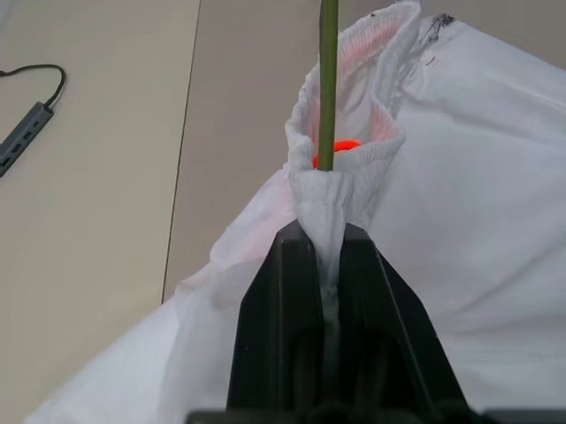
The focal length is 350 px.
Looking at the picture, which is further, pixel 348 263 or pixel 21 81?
pixel 21 81

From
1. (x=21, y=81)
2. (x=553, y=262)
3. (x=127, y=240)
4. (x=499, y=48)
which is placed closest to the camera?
(x=553, y=262)

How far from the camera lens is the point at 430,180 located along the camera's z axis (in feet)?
0.725

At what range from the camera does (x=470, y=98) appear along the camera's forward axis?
0.230 meters

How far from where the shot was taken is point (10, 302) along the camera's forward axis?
322mm

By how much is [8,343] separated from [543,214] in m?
0.422

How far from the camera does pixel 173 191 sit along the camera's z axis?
299mm

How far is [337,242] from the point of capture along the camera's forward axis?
0.074m

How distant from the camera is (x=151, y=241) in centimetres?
28.4

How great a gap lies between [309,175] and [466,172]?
17.9 centimetres

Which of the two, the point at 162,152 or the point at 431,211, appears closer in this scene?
the point at 431,211

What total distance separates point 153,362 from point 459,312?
186 mm

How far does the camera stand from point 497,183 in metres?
0.209

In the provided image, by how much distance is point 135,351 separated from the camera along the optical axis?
0.226 m

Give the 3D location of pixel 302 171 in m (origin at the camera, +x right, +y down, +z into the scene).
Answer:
(0.004, -0.009, 0.080)

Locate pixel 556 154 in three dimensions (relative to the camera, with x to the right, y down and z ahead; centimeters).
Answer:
(16.3, -3.5, 20.4)

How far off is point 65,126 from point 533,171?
1.506 ft

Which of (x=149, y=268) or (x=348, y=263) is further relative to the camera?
(x=149, y=268)

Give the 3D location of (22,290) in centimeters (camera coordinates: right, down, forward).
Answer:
(-24.7, 7.3, 32.2)

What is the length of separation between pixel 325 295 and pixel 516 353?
0.152 meters

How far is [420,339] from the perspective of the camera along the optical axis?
0.061 m

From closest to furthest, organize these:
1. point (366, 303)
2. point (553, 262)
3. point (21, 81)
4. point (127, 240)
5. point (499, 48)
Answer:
point (366, 303), point (553, 262), point (499, 48), point (127, 240), point (21, 81)

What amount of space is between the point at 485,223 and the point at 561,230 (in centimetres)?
3.7
